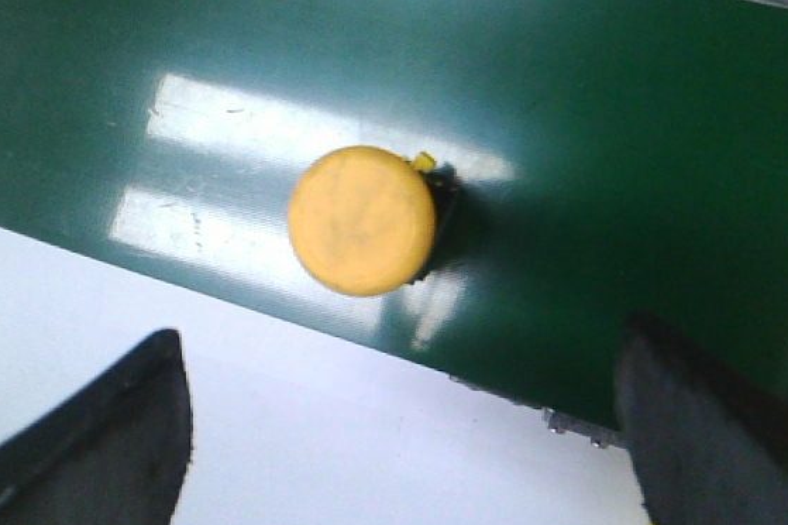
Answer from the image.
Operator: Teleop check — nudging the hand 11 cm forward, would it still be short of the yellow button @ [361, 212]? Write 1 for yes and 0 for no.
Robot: 0
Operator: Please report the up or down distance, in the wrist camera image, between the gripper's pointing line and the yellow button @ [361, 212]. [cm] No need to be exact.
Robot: up 1
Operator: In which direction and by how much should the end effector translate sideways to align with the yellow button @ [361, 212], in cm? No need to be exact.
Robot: left 1
